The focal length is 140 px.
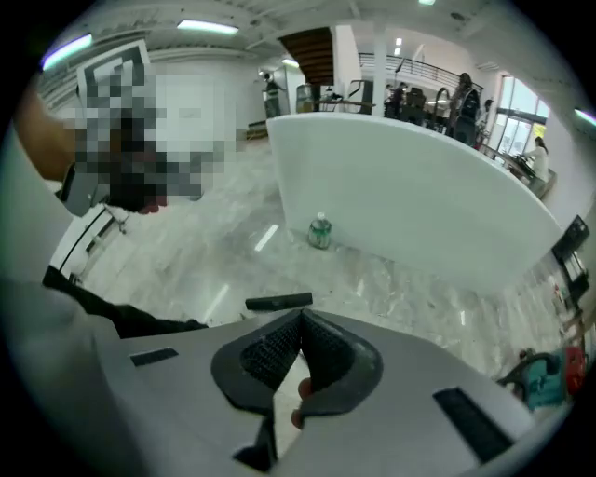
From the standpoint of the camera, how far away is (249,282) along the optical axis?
2.100ft

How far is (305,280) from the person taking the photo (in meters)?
0.638

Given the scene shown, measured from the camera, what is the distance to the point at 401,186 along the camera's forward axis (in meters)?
0.411

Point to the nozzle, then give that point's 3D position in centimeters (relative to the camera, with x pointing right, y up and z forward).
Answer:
(280, 303), at (-8.3, -25.3, 52.2)

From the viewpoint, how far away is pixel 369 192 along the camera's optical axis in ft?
1.599

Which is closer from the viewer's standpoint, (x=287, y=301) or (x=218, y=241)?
(x=287, y=301)

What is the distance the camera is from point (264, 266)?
69.6cm

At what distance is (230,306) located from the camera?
560 millimetres

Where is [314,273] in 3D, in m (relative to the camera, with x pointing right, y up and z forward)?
(0.059, -0.166, 0.662)

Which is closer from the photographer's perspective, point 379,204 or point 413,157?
point 413,157

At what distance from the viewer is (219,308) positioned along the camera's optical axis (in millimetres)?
552

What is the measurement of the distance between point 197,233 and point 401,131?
1244 mm

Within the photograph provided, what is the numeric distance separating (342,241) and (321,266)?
0.599ft

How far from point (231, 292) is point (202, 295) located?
0.164m

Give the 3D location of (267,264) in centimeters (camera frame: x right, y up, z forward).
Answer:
(-17.5, -13.0, 70.7)

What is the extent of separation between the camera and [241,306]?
563 millimetres

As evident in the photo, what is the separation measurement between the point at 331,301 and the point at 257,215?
0.747 meters

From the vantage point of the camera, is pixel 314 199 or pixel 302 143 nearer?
pixel 302 143
